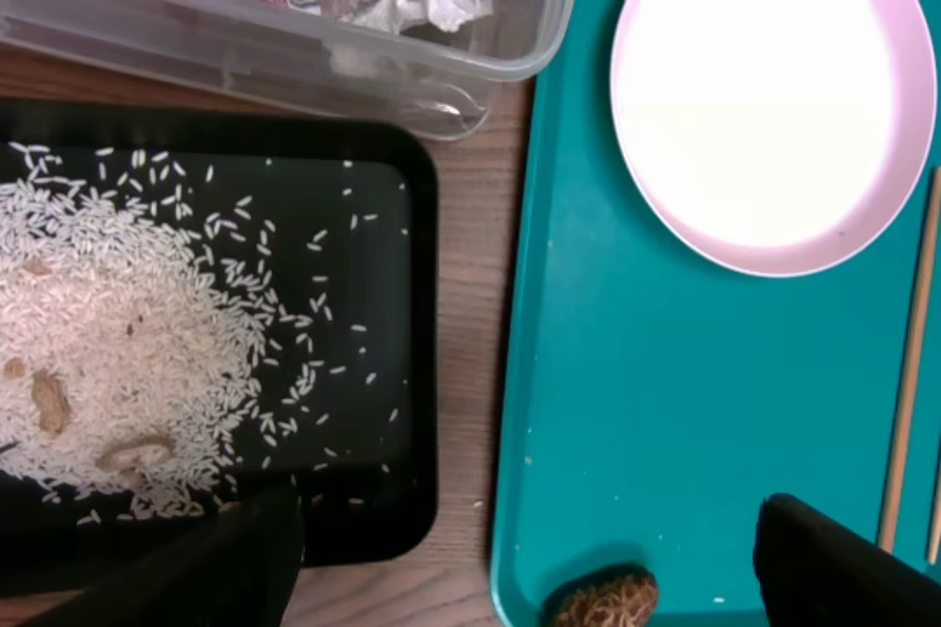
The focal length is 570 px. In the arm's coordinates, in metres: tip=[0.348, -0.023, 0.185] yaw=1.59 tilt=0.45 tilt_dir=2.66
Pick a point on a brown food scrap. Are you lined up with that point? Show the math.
Brown food scrap: pixel (47, 391)
Spot straight below the gripper: (443, 356)
Gap right in the image: about -0.167 m
Gap up in the image: about -0.011 m
Image right, in the arm's axes = (cos(yaw), sin(yaw)) = (cos(1.59), sin(1.59)) = (-0.019, 1.000)
Image up, in the arm's axes = (-sin(yaw), cos(yaw)) = (-1.000, -0.019)
Move = gap right * image right + gap up * image up = -0.167 * (-0.019, 1.000) + (-0.011) * (-1.000, -0.019) = (0.014, -0.167) m
New position = tip + move = (0.348, -0.023) + (0.014, -0.167) = (0.362, -0.190) m
Distance to move = sqrt(0.014^2 + (-0.167)^2) = 0.168 m
Lined up (within 0.02 m)? 0.168 >= 0.02, so no
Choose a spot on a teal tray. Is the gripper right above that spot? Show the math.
Teal tray: pixel (701, 377)
Spot straight below the gripper: (443, 356)
Gap right in the image: about 0.141 m
Gap up in the image: about -0.014 m
Image right, in the arm's axes = (cos(yaw), sin(yaw)) = (cos(1.59), sin(1.59)) = (-0.019, 1.000)
Image up, in the arm's axes = (-sin(yaw), cos(yaw)) = (-1.000, -0.019)
Move = gap right * image right + gap up * image up = 0.141 * (-0.019, 1.000) + (-0.014) * (-1.000, -0.019) = (0.011, 0.141) m
New position = tip + move = (0.348, -0.023) + (0.011, 0.141) = (0.359, 0.118) m
Distance to move = sqrt(0.011^2 + 0.141^2) = 0.141 m
Lined up (within 0.02 m)? 0.141 >= 0.02, so no
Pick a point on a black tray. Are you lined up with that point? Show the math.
Black tray: pixel (39, 554)
Spot straight below the gripper: (443, 356)
Gap right in the image: about -0.174 m
Gap up in the image: about -0.082 m
Image right, in the arm's axes = (cos(yaw), sin(yaw)) = (cos(1.59), sin(1.59)) = (-0.019, 1.000)
Image up, in the arm's axes = (-sin(yaw), cos(yaw)) = (-1.000, -0.019)
Move = gap right * image right + gap up * image up = -0.174 * (-0.019, 1.000) + (-0.082) * (-1.000, -0.019) = (0.085, -0.172) m
New position = tip + move = (0.348, -0.023) + (0.085, -0.172) = (0.433, -0.195) m
Distance to move = sqrt(0.085^2 + (-0.172)^2) = 0.192 m
Lined up (within 0.02 m)? 0.192 >= 0.02, so no
